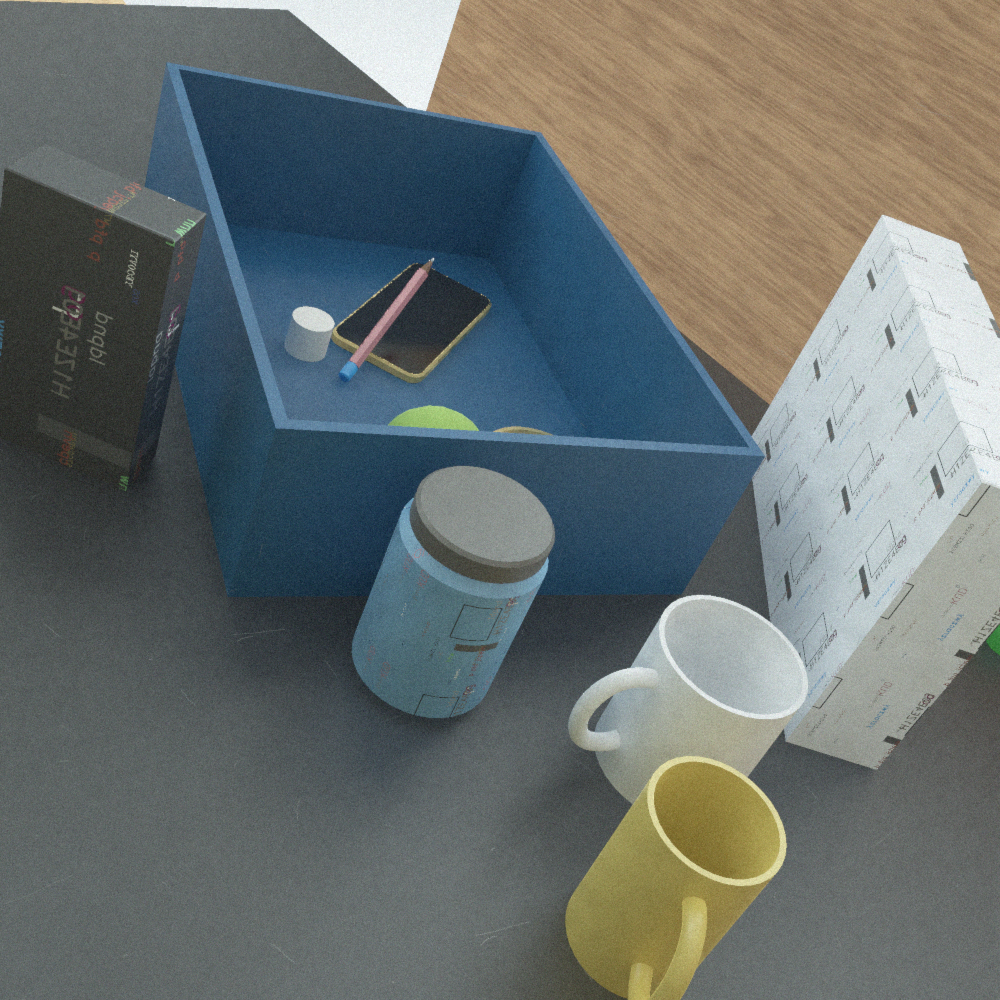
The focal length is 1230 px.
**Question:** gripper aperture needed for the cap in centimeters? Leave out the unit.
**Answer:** 3

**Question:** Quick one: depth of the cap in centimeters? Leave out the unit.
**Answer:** 84

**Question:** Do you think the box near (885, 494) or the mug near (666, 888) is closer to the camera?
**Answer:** mug

